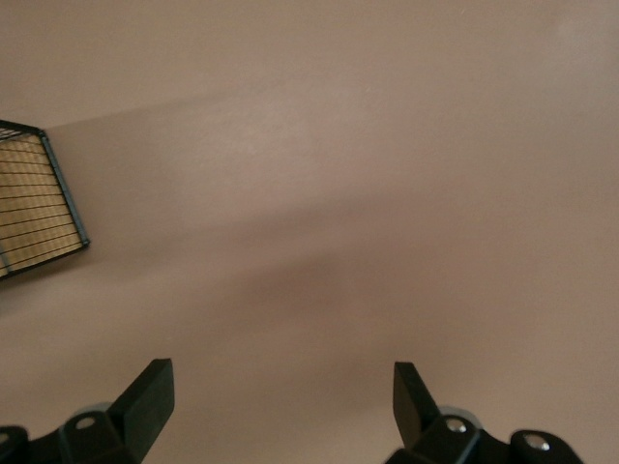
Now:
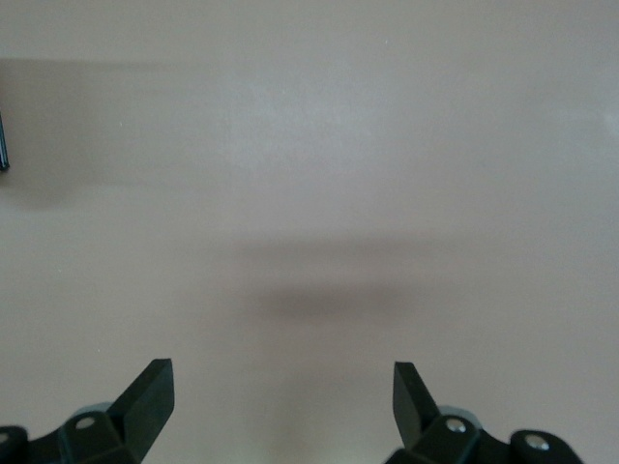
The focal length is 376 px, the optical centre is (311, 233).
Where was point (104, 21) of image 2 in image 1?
[160, 58]
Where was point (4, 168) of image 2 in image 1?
[86, 245]
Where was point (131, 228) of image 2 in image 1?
[236, 274]
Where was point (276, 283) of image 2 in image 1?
[399, 291]
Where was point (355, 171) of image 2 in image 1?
[457, 156]
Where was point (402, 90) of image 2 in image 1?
[489, 60]
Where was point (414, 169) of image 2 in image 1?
[515, 139]
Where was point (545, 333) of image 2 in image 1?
out of view
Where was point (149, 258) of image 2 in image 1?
[262, 300]
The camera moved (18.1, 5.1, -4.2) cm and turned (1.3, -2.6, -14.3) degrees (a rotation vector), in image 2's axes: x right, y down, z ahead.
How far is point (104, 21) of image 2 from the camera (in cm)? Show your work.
Same point in image 1: (160, 58)
Lens distortion: small
Without the rotation = (160, 58) rotated by (-1.3, 2.6, 14.3) degrees = (226, 42)
Shift in x = 226 - 104 = 122 px
Pixels from centre = 226 - 311 = -85 px
Depth = (focal length · move right - pixels from centre · move ahead) / shift = (376 · 18.1 - (-85) · (-4.2)) / 122 = (6805.6 - 357) / 122 = 6448.6 / 122 = 52.9 cm
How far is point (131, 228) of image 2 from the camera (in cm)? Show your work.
Same point in image 1: (236, 274)
Lens distortion: small
Without the rotation = (236, 274) rotated by (-1.3, 2.6, 14.3) degrees = (245, 265)
Shift in x = 245 - 131 = 114 px
Pixels from centre = 245 - 311 = -66 px
Depth = (focal length · move right - pixels from centre · move ahead) / shift = (376 · 18.1 - (-66) · (-4.2)) / 114 = (6805.6 - 277.2) / 114 = 6528.4 / 114 = 57.3 cm
